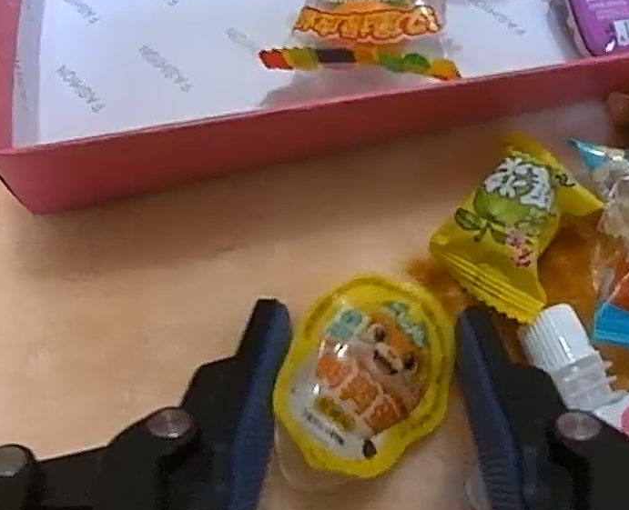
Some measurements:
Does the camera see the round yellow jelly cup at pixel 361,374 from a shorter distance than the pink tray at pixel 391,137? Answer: Yes.
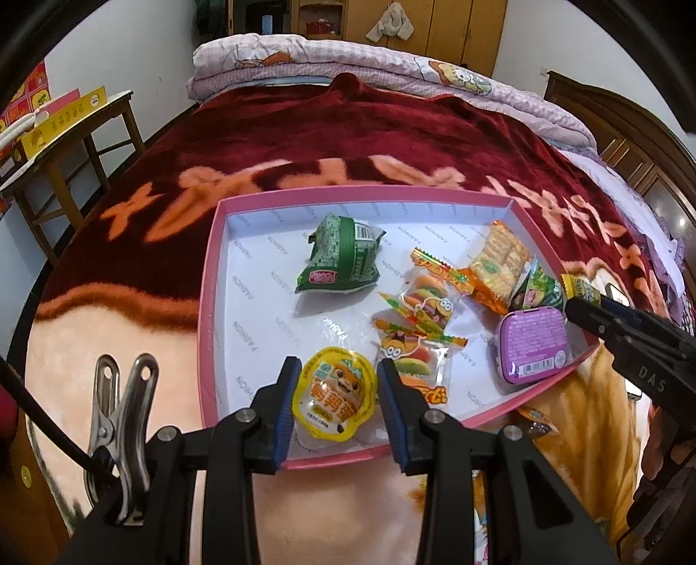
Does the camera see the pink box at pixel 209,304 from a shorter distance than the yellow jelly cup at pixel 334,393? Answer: No.
